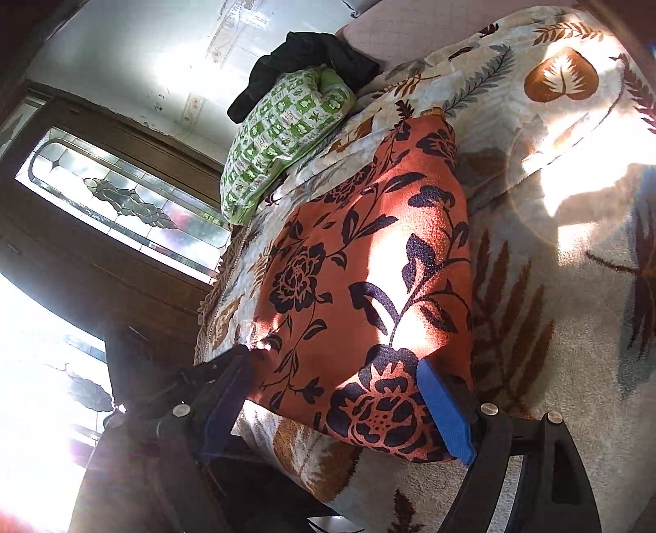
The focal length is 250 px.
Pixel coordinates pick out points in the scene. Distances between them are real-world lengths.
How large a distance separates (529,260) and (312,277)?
168 mm

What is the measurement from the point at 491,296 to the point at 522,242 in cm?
4.4

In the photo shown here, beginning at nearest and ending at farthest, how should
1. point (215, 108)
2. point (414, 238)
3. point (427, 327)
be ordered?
point (427, 327) < point (414, 238) < point (215, 108)

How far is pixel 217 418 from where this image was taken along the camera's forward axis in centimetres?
7.0

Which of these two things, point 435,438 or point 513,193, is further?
point 513,193

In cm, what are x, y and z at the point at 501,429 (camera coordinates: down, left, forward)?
(4.5, -5.3, 5.7)

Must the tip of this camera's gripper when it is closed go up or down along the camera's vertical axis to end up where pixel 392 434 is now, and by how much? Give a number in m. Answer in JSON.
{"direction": "down", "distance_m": 0.036}

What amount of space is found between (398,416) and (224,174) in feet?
2.473

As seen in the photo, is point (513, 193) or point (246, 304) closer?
point (513, 193)

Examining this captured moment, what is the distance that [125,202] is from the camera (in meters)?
0.795

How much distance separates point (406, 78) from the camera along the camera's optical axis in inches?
14.85

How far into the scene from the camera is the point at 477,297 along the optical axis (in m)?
0.146

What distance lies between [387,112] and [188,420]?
0.476 metres

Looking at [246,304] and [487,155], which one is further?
[246,304]

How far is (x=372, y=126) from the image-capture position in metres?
0.375

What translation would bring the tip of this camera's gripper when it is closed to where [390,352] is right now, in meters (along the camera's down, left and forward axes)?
(-0.001, -0.031, 0.004)

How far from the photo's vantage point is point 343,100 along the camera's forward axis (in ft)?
1.350

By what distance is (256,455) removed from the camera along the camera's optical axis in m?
0.278

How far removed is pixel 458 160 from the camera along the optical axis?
0.209 meters

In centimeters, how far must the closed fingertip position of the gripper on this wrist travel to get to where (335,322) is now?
4.6

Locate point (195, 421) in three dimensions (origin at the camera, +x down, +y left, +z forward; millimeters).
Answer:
(42, 43, 63)

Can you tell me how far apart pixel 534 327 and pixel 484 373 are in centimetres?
4.0

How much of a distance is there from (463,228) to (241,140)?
0.620m

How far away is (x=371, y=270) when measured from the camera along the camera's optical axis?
159 mm

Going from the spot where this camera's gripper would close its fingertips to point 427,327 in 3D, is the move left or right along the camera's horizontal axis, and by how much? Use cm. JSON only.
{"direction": "right", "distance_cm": 4.7}

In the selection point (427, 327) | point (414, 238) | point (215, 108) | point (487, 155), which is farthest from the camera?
point (215, 108)

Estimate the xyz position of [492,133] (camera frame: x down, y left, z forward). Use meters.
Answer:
(-0.160, -0.164, 0.184)
